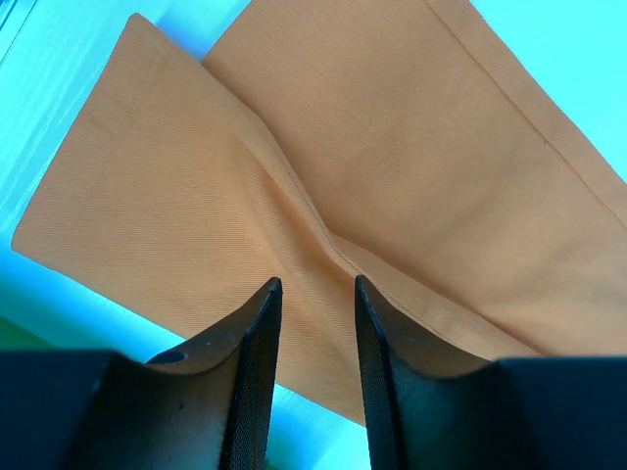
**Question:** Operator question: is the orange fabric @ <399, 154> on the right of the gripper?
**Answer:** yes

